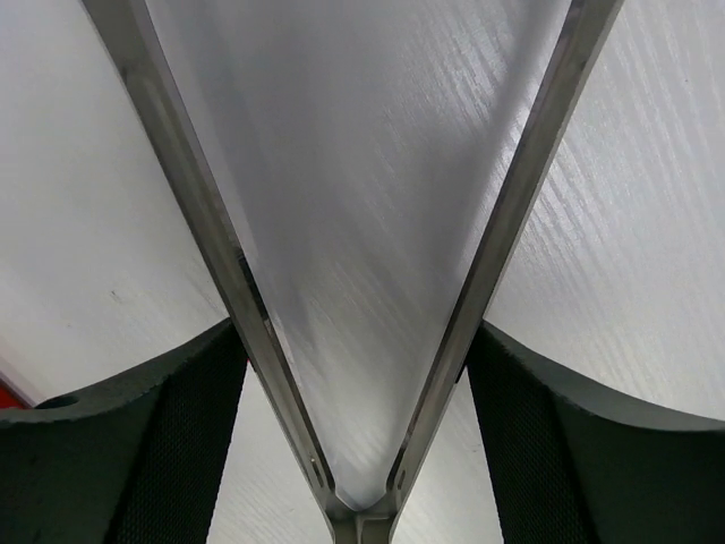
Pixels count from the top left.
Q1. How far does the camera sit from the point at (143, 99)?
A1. 4.8 inches

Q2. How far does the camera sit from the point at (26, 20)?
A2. 4.6 inches

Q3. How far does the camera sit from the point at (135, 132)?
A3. 5.0 inches

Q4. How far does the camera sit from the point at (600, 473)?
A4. 2.7 inches

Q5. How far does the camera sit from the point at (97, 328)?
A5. 6.2 inches

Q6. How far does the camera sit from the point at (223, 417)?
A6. 5.0 inches

